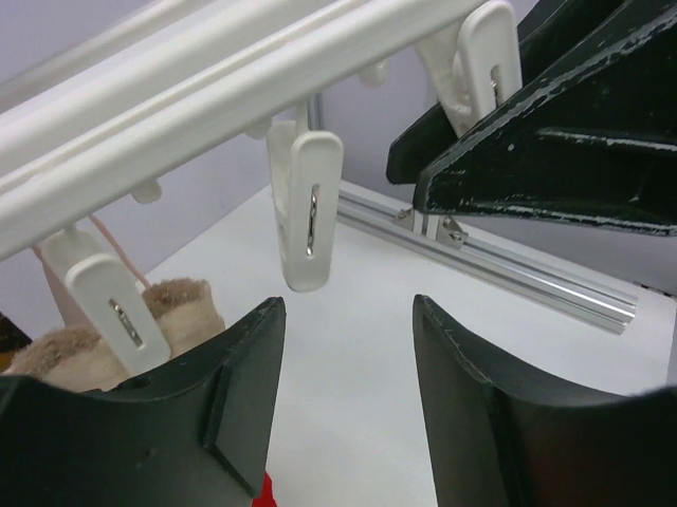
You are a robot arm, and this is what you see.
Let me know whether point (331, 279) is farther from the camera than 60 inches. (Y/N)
N

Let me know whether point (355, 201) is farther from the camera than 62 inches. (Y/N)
N

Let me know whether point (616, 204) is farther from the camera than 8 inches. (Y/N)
N

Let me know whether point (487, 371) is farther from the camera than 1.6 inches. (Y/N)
Y

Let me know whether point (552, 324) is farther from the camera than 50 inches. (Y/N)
N

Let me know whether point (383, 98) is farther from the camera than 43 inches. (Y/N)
N

